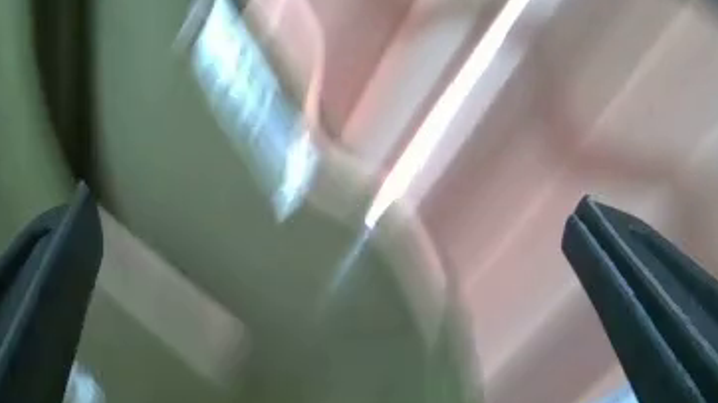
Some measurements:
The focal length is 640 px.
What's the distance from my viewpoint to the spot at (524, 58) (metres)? 0.504 m
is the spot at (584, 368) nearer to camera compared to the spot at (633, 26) No
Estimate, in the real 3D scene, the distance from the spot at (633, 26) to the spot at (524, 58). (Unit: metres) 0.074 m
